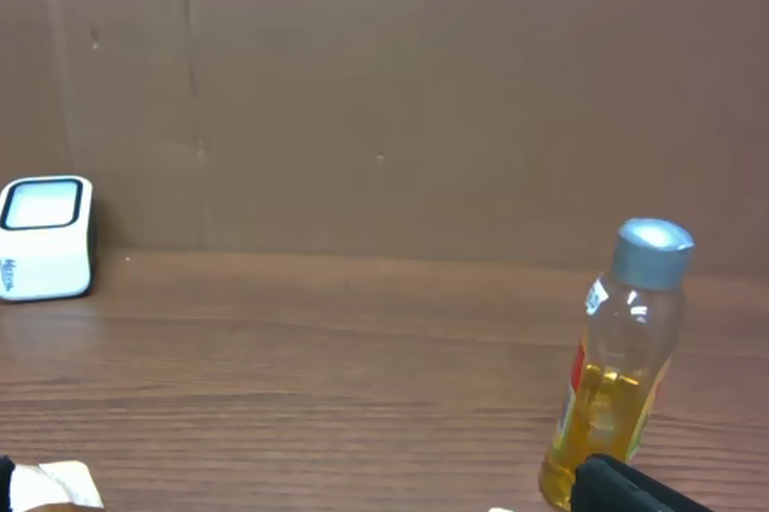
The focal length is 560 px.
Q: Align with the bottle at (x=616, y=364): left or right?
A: Easy: right.
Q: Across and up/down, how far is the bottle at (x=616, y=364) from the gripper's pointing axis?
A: Move the gripper 15.3 centimetres right and 8.4 centimetres down.
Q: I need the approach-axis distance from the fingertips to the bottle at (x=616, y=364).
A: Around 16.2 centimetres forward.
